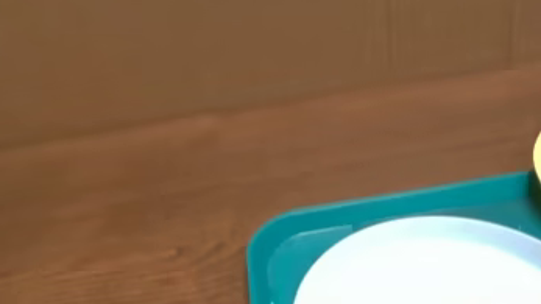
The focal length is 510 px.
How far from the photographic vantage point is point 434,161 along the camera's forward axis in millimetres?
483

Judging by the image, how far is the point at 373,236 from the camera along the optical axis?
1.222ft

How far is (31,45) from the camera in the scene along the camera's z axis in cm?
60.2

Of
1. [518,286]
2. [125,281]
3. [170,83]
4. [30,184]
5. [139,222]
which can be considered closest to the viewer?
[518,286]

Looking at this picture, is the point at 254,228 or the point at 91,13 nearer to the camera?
the point at 254,228

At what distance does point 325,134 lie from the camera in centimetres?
55.8

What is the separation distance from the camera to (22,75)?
619 mm

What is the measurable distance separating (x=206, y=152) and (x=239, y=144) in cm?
3.7

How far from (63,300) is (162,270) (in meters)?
0.082

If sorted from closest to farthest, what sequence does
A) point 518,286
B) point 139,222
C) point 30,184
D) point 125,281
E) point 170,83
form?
point 518,286 < point 125,281 < point 139,222 < point 30,184 < point 170,83

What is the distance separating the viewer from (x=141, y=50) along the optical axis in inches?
24.13

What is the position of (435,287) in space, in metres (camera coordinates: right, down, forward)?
(0.110, 0.091, 0.344)

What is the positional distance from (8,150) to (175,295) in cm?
39.5

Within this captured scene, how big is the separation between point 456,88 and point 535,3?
13.8cm

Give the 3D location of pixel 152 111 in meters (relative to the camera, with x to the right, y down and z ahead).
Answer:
(-0.155, -0.053, 0.652)

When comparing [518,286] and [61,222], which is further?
[61,222]

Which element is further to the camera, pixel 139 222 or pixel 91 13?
pixel 91 13

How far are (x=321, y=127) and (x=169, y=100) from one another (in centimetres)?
20.5

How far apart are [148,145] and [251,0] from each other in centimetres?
20.9

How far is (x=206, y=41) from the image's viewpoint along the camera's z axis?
2.008ft

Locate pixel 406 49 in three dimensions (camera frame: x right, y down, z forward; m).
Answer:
(0.165, -0.126, 0.630)

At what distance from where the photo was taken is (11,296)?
404 millimetres

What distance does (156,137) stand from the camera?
0.612m
